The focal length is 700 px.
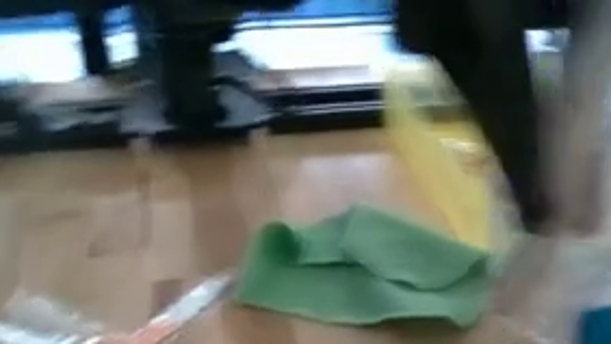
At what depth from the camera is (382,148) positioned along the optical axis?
0.671 meters

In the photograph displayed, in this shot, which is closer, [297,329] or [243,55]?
[297,329]

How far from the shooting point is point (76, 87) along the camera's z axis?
78.4 centimetres

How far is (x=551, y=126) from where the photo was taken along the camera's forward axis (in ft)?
0.422

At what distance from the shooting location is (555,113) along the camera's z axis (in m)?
0.130

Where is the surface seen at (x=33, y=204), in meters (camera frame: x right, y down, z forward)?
(-0.211, 0.028, 0.591)

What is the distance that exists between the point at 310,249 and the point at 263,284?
48mm

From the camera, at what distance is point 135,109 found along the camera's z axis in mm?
702

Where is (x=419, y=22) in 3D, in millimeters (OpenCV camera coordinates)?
(28, -36, 175)

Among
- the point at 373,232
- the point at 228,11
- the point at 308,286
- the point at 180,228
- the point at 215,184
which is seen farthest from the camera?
the point at 215,184

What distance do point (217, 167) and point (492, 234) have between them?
277mm

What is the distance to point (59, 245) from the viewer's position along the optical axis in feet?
1.758

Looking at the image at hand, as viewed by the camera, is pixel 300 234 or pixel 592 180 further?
pixel 300 234

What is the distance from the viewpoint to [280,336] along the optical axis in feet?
1.437

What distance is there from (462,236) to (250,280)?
0.160 meters

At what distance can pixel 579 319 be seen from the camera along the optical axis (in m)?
0.349

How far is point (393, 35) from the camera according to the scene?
0.187 metres

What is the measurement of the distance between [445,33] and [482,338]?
0.306 metres

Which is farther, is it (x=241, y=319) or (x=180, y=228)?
(x=180, y=228)

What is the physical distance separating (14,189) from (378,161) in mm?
305

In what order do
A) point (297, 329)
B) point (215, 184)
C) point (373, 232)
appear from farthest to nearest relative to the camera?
point (215, 184) → point (373, 232) → point (297, 329)

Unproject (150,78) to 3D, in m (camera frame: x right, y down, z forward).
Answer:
(-0.153, -0.092, 0.758)

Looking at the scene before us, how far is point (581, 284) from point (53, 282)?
1.138 feet
